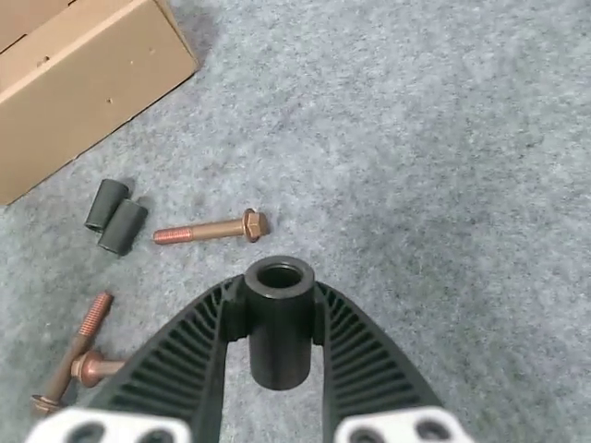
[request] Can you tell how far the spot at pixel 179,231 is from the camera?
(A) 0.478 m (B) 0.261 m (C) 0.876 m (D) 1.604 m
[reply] B
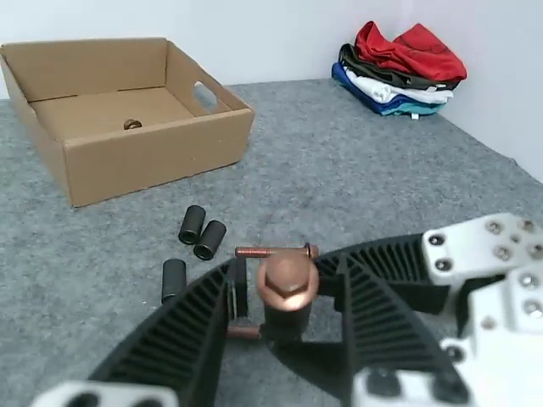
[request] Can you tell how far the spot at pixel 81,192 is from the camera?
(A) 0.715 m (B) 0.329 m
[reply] B
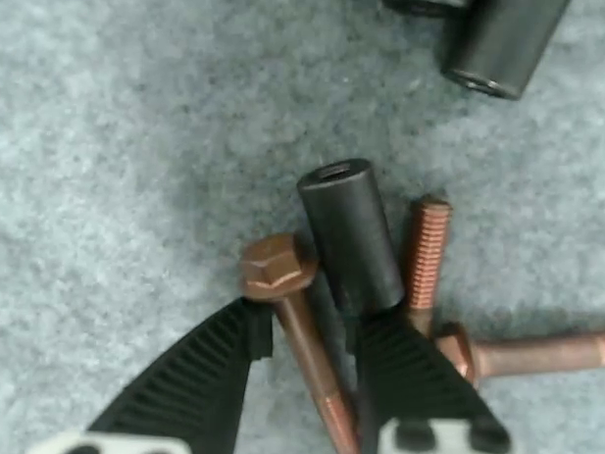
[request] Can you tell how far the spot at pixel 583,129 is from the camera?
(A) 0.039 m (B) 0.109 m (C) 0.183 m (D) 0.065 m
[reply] B
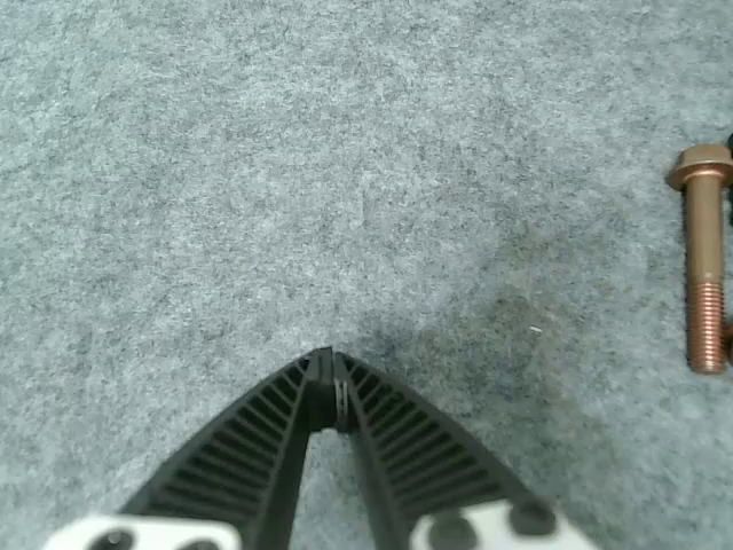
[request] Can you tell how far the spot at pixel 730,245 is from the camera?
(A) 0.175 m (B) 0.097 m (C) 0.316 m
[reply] A
